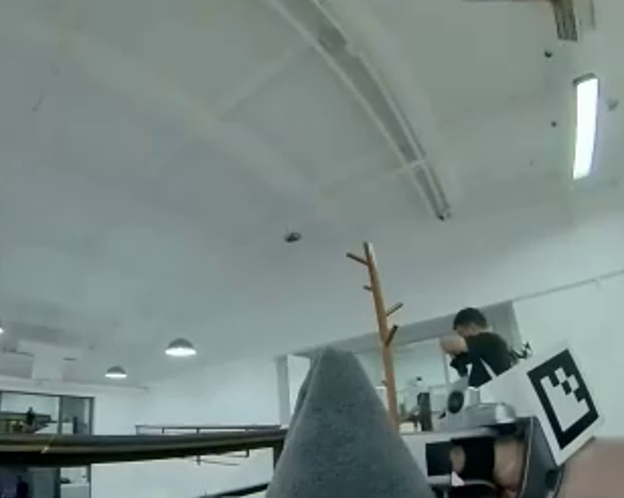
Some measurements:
**Question:** I'm trying to tell which is farther from the camera, the surface at (86, 407) or the surface at (266, 444).
**Answer:** The surface at (86, 407)

**Question:** Along the viewing direction, how far away is the surface at (63, 250)?
**Answer:** 353 cm

**Question:** Let me check the distance from the surface at (63, 250) to the surface at (236, 341).
**Answer:** 334 cm

**Question:** Tell me if the surface at (110, 136) is beyond 500 cm from the camera.
**Answer:** No

